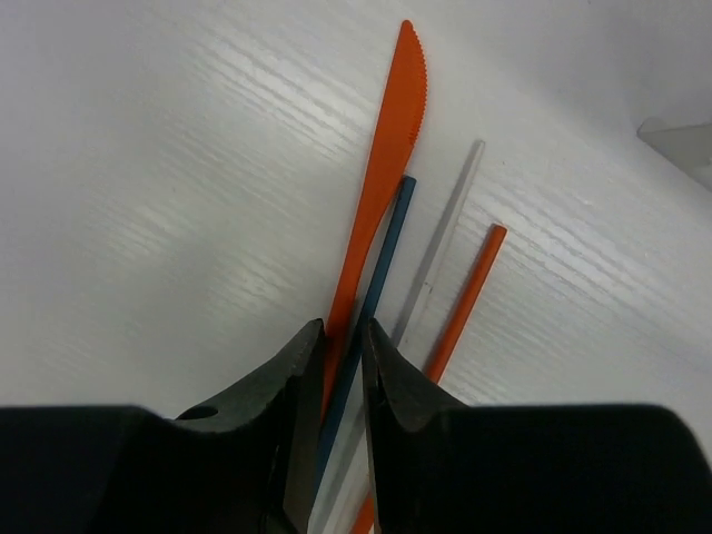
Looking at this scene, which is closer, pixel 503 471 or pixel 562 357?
pixel 503 471

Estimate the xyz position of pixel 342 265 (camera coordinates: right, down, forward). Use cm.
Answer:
(-0.6, -0.2, 15.3)

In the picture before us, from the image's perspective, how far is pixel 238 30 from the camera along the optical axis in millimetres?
137

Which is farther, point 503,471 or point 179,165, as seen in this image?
point 179,165

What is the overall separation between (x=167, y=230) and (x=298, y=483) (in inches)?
4.04

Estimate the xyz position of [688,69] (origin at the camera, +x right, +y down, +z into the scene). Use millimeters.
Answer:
(104, -63, 138)

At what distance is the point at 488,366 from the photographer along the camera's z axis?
0.161 metres

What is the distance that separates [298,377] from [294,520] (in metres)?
0.027

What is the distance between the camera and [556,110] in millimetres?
141

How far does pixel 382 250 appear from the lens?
5.92 inches

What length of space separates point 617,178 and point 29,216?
7.92 inches

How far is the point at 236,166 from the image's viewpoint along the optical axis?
0.480ft

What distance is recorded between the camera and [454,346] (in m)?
0.158

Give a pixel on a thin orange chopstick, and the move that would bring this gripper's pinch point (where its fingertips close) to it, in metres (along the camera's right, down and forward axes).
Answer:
(470,287), offset (0.044, -0.013, 0.004)

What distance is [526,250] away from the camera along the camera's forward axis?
0.151m

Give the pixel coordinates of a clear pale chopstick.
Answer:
[447,228]

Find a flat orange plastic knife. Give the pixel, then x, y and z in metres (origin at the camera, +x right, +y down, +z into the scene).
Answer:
[384,167], at (0.009, -0.034, 0.145)

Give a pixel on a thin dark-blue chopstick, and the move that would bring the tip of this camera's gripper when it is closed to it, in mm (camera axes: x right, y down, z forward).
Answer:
[381, 261], offset (13, -22, 2)

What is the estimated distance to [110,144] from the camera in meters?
0.145

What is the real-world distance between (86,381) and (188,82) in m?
0.116

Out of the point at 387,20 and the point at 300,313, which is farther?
the point at 300,313
